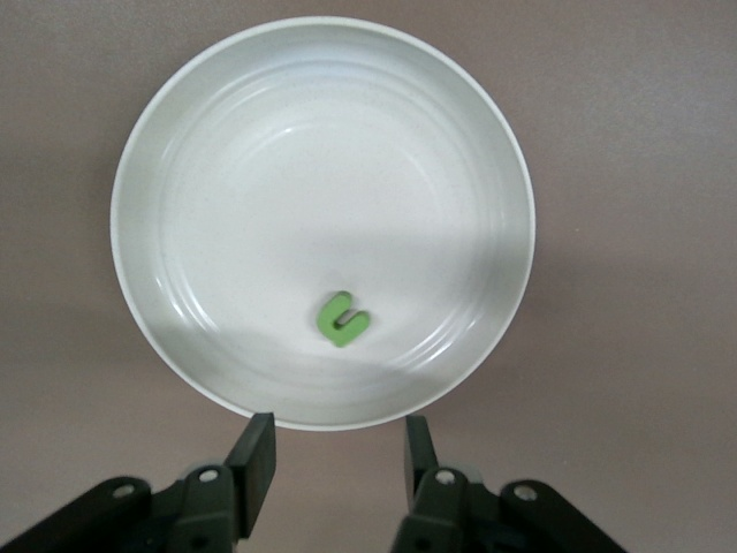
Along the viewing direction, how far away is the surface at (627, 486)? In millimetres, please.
303 millimetres
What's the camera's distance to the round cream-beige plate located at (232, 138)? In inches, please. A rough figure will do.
8 inches
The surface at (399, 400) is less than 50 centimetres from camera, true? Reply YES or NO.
YES
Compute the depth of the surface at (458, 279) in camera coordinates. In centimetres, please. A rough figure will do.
24 centimetres
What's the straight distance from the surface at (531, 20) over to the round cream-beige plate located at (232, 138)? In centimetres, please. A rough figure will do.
15 centimetres
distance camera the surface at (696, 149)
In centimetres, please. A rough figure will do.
24 centimetres
